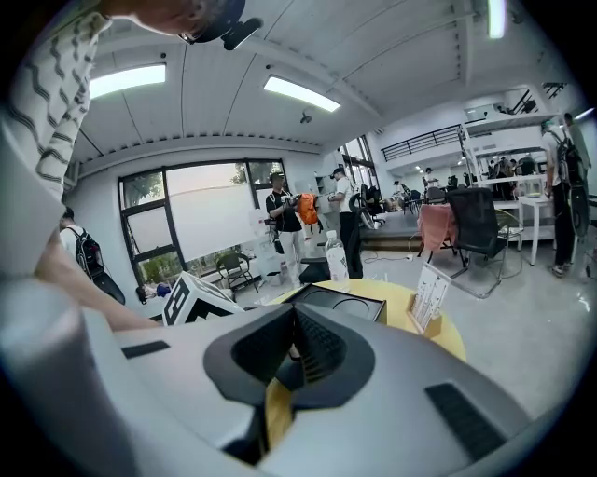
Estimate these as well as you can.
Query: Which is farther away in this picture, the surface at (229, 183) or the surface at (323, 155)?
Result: surface at (323, 155)
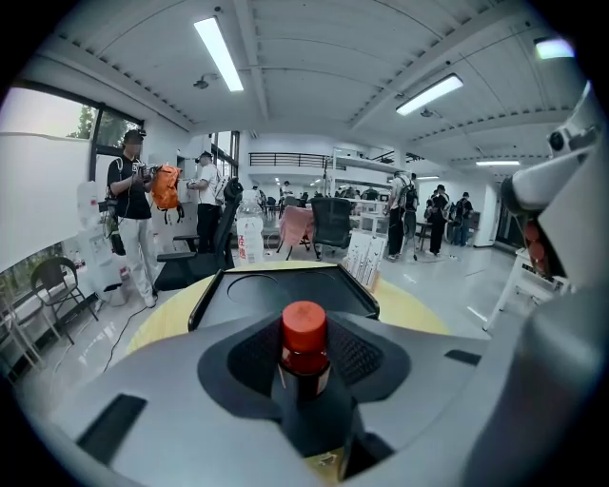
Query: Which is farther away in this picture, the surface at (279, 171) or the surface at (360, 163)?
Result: surface at (279, 171)
